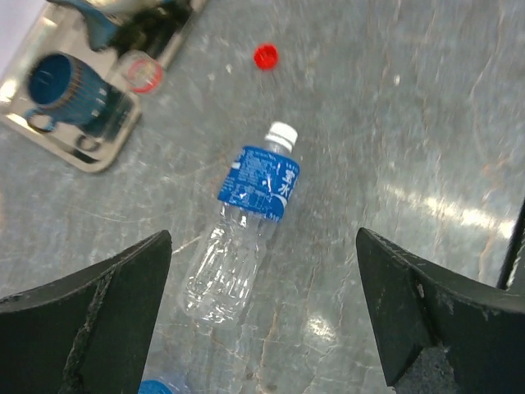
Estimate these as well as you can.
### If the photo were read like a map with north at the top, which of the white cap at [281, 133] or the red cap at [267, 55] would be further south?
the white cap

### In standard image coordinates, where y grows downward, which of the red cap at [267, 55] or the white cap at [281, 133] has the smaller y value?
the red cap

